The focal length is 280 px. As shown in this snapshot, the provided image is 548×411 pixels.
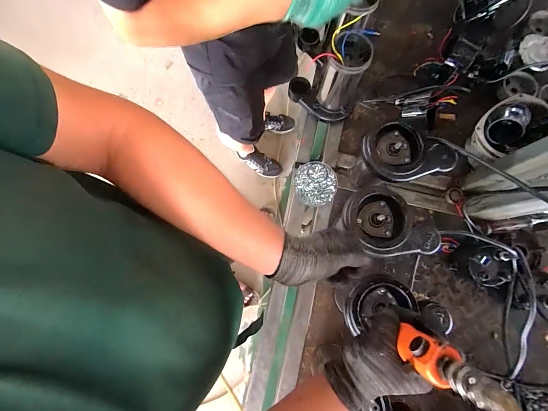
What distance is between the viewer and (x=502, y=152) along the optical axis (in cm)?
59.1

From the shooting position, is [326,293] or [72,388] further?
[326,293]

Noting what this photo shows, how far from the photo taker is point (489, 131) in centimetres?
61.4

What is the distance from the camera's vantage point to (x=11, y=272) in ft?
0.534

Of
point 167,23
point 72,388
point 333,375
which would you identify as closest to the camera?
point 72,388

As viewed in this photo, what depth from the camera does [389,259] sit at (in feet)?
2.162

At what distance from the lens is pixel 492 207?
58.3cm

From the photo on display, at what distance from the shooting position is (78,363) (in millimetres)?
189

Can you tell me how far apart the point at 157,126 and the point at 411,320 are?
0.379 m

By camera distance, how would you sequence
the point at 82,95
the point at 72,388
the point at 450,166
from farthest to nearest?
the point at 450,166 > the point at 82,95 > the point at 72,388

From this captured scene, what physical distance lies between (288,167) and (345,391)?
1266 millimetres

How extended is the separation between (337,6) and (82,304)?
507 millimetres

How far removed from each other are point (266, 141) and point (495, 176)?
3.731 feet

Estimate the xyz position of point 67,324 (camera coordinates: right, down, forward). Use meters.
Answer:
(-0.139, 0.080, 0.186)

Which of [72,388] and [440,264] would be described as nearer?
[72,388]

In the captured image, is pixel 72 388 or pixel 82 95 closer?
pixel 72 388

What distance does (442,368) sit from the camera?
0.245 meters

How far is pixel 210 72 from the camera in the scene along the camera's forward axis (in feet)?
2.299

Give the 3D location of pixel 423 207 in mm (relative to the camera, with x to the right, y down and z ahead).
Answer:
(368, 5, 679)

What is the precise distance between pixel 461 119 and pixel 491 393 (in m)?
0.717

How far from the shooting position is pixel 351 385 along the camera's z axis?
1.070 ft

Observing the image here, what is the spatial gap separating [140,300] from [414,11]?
110.0cm

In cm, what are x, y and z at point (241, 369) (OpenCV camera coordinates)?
(-15.1, 76.8, 129.3)
